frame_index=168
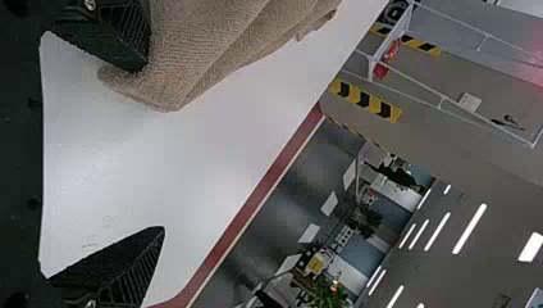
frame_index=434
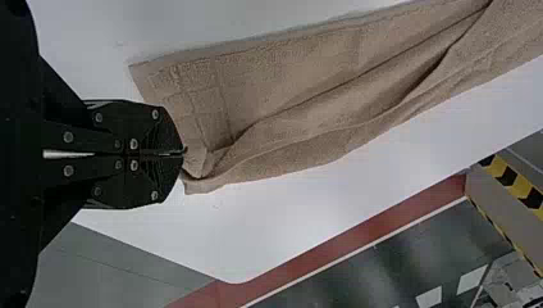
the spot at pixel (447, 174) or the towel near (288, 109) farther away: The spot at pixel (447, 174)
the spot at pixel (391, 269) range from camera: 12.1 feet
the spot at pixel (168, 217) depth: 1.3 feet
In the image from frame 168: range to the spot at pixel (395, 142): 8.4 feet
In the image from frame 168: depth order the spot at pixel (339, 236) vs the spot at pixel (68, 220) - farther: The spot at pixel (339, 236)
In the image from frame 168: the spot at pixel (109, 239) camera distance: 1.1 feet
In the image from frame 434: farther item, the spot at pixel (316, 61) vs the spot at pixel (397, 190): The spot at pixel (397, 190)
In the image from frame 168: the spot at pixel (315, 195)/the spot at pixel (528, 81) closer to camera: The spot at pixel (528, 81)
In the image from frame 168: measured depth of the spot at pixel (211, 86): 1.1 feet
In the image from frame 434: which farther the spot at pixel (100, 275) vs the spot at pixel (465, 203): The spot at pixel (465, 203)
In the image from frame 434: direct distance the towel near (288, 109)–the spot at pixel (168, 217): 0.7 feet
